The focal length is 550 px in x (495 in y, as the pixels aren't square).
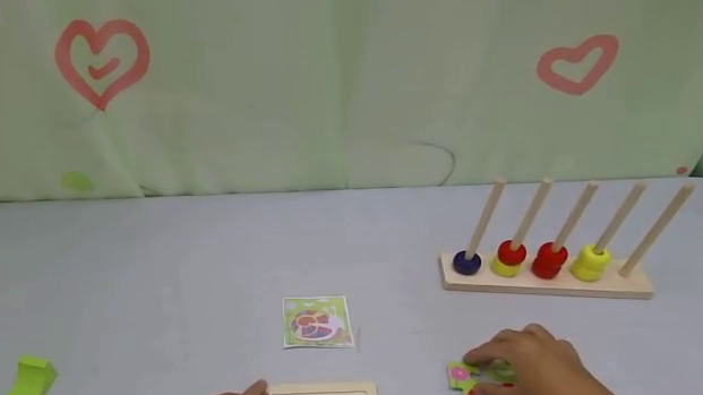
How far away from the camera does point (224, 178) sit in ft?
2.35

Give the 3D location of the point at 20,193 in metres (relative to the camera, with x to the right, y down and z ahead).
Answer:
(-0.440, -0.007, 0.678)

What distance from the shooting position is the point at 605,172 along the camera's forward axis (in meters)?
0.78

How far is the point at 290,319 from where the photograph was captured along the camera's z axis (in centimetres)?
58.2

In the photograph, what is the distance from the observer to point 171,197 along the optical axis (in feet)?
2.37

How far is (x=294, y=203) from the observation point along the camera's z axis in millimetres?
726

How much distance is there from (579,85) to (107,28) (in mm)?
530

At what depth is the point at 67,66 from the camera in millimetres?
547

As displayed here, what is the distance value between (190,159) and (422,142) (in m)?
0.29

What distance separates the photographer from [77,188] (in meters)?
0.68

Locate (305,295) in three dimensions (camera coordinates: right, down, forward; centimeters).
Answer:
(-5.2, 12.1, 60.6)

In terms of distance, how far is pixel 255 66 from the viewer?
61.6 cm

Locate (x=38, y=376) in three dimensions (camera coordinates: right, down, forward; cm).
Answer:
(-29.8, 19.1, 48.1)

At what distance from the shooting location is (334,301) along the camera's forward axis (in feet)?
1.97
